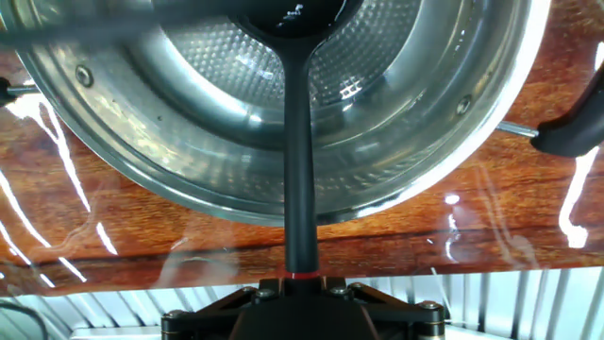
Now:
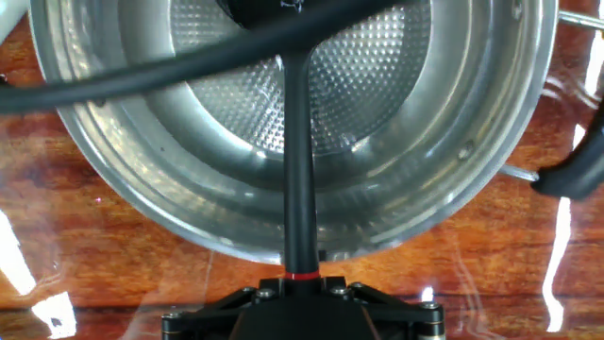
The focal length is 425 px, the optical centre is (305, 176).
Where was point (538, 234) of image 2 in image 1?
[548, 170]
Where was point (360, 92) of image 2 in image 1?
[354, 41]
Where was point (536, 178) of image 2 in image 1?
[536, 133]
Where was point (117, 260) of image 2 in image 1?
[139, 215]
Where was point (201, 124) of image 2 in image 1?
[195, 88]
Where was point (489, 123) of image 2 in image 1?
[486, 77]
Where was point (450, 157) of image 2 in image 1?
[448, 112]
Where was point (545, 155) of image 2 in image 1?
[555, 91]
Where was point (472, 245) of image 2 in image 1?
[481, 183]
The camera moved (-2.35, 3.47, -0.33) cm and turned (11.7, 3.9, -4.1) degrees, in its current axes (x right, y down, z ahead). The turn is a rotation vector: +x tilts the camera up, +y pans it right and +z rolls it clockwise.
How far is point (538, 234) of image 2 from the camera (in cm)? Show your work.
Match in image 1: (548, 170)
Lens distortion: small
Corrected for the turn = (548, 170) rotated by (-11.7, -3.9, 4.1) degrees = (512, 273)
Parallax in y = 273 − 234 = 39 px
Pixels from centre = 273 − 176 = 97 px
Depth = (focal length × move down − pixels from centre × move ahead) ÷ parallax = (425 × 3.47 − 97 × (-0.33)) ÷ 39 = (1474.75 − (-32.01)) ÷ 39 = 1506.76 ÷ 39 = 38.6 cm
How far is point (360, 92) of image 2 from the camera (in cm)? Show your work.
Match in image 1: (354, 41)
Lens distortion: small
Corrected for the turn = (354, 41) rotated by (-11.7, -3.9, 4.1) degrees = (329, 135)
Parallax in y = 135 − 92 = 43 px
Pixels from centre = 135 − 176 = -41 px
Depth = (focal length × move down − pixels from centre × move ahead) ÷ parallax = (425 × 3.47 − (-41) × (-0.33)) ÷ 43 = (1474.75 − 13.53) ÷ 43 = 1461.22 ÷ 43 = 34.0 cm
